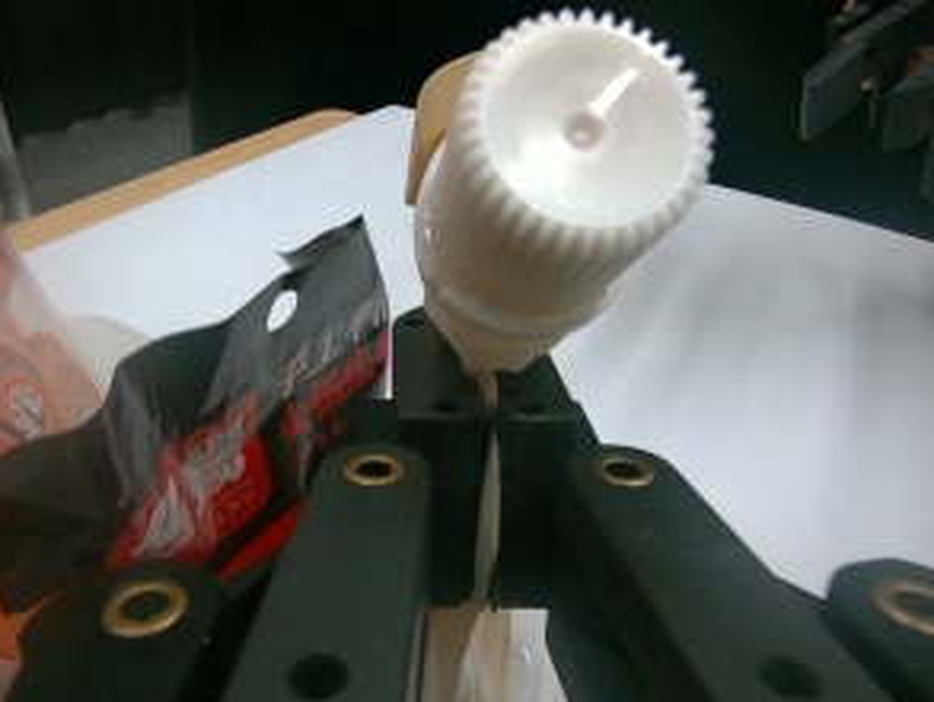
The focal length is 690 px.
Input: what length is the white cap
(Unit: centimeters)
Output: 4.1
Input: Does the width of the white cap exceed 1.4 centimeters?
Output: Yep.
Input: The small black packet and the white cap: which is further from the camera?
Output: small black packet
